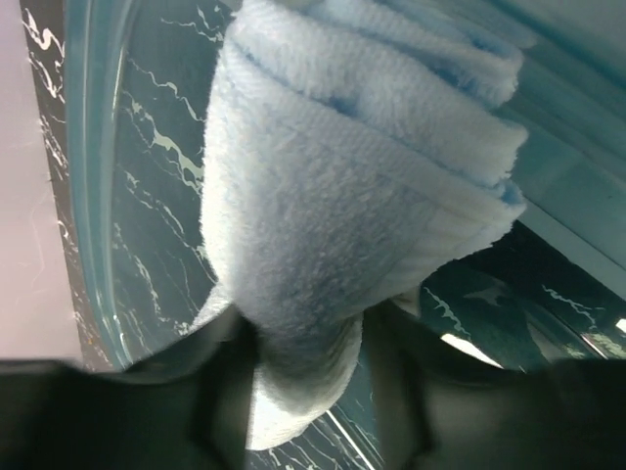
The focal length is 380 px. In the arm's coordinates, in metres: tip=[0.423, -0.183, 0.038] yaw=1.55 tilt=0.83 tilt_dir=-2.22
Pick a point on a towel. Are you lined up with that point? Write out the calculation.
Towel: at (359, 156)
Going straight down, the gripper lands at: (354, 263)
Error right in the picture ~ 0.039 m
Error up in the picture ~ 0.061 m
Picture right, in the arm's axes = (cos(yaw), sin(yaw)) = (cos(1.55), sin(1.55)) = (0.021, 1.000)
Picture up, in the arm's axes = (-sin(yaw), cos(yaw)) = (-1.000, 0.021)
Move = error right * picture right + error up * picture up = 0.039 * (0.021, 1.000) + 0.061 * (-1.000, 0.021) = (-0.060, 0.040) m
New position = tip + move = (0.423, -0.183) + (-0.060, 0.040) = (0.363, -0.143) m
Distance to move = sqrt((-0.060)**2 + 0.040**2) = 0.072 m
Lined up (within 0.02 m)? 0.072 >= 0.02, so no
